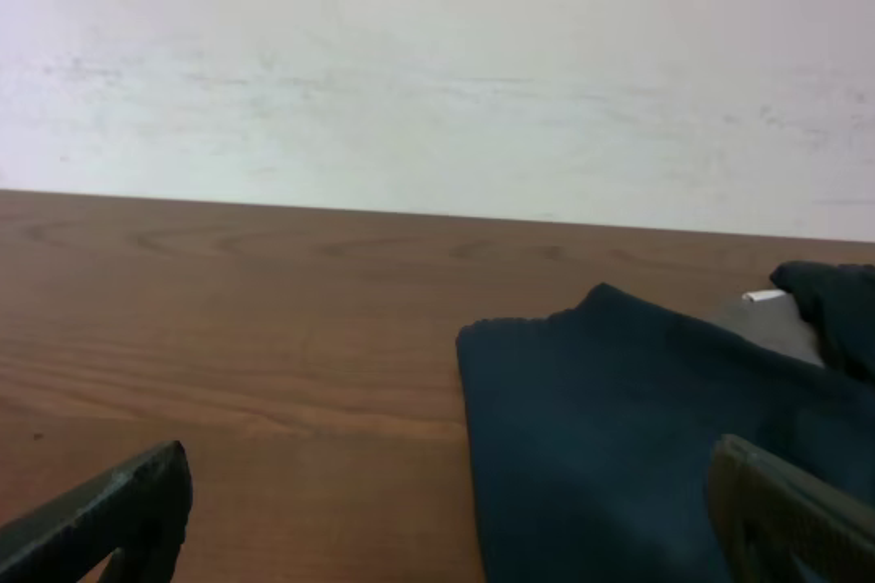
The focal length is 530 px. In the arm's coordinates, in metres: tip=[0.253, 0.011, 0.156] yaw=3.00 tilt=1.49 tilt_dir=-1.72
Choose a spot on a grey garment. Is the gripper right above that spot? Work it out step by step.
Grey garment: at (767, 321)
Spot straight below the gripper: below the image
Error right in the image: about 0.257 m
Error up in the image: about 0.283 m
Image right, in the arm's axes = (cos(yaw), sin(yaw)) = (cos(3.00), sin(3.00)) = (-0.990, 0.141)
Image up, in the arm's axes = (-sin(yaw), cos(yaw)) = (-0.141, -0.990)
Move = error right * image right + error up * image up = 0.257 * (-0.990, 0.141) + 0.283 * (-0.141, -0.990) = (-0.294, -0.244) m
New position = tip + move = (0.253, 0.011) + (-0.294, -0.244) = (-0.041, -0.233) m
Distance to move = sqrt((-0.294)^2 + (-0.244)^2) = 0.382 m
Lined up (within 0.02 m)? 0.382 >= 0.02, so no
